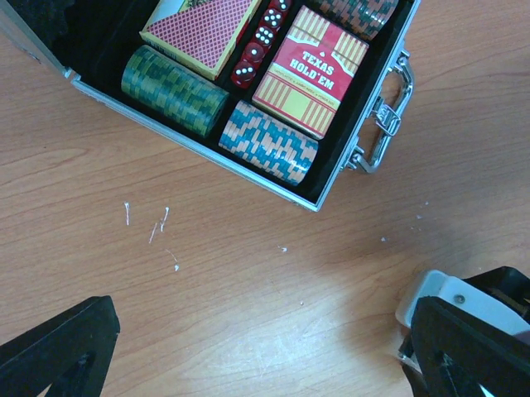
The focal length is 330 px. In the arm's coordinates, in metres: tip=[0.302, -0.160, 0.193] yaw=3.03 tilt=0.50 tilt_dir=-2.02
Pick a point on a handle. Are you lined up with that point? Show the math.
Handle: pixel (387, 117)
Going straight down, the gripper lands at: (225, 249)
Offset right in the picture ≈ 0.136 m
Offset up in the picture ≈ 0.113 m
Picture right, in the arm's axes = (cos(yaw), sin(yaw)) = (cos(3.03), sin(3.03)) = (-0.994, 0.111)
Picture up, in the arm's axes = (-sin(yaw), cos(yaw)) = (-0.111, -0.994)
Move = offset right × picture right + offset up × picture up = 0.136 × (-0.994, 0.111) + 0.113 × (-0.111, -0.994) = (-0.148, -0.097) m
New position = tip + move = (0.302, -0.160) + (-0.148, -0.097) = (0.154, -0.257) m
Length of the move = √((-0.148)² + (-0.097)²) = 0.177 m
Lined up (within 0.02 m)? 0.177 ≥ 0.02, so no
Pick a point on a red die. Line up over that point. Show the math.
Red die: pixel (243, 74)
Going straight down, the gripper lands at: (225, 249)
Offset right in the picture ≈ 0.012 m
Offset up in the picture ≈ 0.141 m
Picture right, in the arm's axes = (cos(yaw), sin(yaw)) = (cos(3.03), sin(3.03)) = (-0.994, 0.111)
Picture up, in the arm's axes = (-sin(yaw), cos(yaw)) = (-0.111, -0.994)
Move = offset right × picture right + offset up × picture up = 0.012 × (-0.994, 0.111) + 0.141 × (-0.111, -0.994) = (-0.028, -0.139) m
New position = tip + move = (0.302, -0.160) + (-0.028, -0.139) = (0.274, -0.299) m
Length of the move = √((-0.028)² + (-0.139)²) = 0.142 m
Lined up already (within 0.02 m)? 0.142 ≥ 0.02, so no
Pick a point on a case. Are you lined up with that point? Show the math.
Case: pixel (87, 43)
Going straight down, the gripper lands at: (225, 249)
Offset right in the picture ≈ -0.098 m
Offset up in the picture ≈ 0.148 m
Picture right, in the arm's axes = (cos(yaw), sin(yaw)) = (cos(3.03), sin(3.03)) = (-0.994, 0.111)
Picture up, in the arm's axes = (-sin(yaw), cos(yaw)) = (-0.111, -0.994)
Move = offset right × picture right + offset up × picture up = -0.098 × (-0.994, 0.111) + 0.148 × (-0.111, -0.994) = (0.081, -0.158) m
New position = tip + move = (0.302, -0.160) + (0.081, -0.158) = (0.383, -0.318) m
Length of the move = √(0.081² + (-0.158)²) = 0.178 m
Lined up (within 0.02 m)? 0.178 ≥ 0.02, so no
